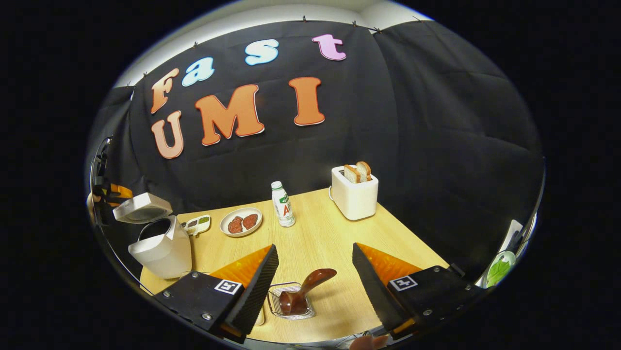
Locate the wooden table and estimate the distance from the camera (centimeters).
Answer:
(330, 233), 48.4 centimeters

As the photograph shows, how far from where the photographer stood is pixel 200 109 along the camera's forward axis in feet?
1.948

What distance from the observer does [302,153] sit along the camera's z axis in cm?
80.9

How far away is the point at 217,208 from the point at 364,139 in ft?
3.370

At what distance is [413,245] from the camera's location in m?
0.340

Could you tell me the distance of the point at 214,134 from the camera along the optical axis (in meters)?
0.674

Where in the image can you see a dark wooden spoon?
(306, 287)

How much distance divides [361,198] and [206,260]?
602 millimetres

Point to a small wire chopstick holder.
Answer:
(276, 304)

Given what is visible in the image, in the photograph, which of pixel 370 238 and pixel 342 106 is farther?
pixel 342 106

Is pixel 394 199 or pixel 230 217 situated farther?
pixel 394 199

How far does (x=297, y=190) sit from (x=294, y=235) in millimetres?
418

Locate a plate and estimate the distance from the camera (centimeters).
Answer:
(228, 228), 56.4 centimeters

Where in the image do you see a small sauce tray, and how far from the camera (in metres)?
(196, 224), 0.594 metres

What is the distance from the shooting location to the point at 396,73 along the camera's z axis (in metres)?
0.634

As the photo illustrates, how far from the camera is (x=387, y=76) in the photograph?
680mm

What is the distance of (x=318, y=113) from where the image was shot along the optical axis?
2.416ft

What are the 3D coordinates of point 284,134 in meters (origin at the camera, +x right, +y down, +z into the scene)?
(-0.141, -0.250, 0.752)

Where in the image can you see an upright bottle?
[283, 204]

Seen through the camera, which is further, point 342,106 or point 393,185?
point 393,185

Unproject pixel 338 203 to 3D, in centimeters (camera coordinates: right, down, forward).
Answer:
(10.2, 11.5, 60.0)

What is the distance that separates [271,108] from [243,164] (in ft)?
1.191

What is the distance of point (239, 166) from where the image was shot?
2.545 feet
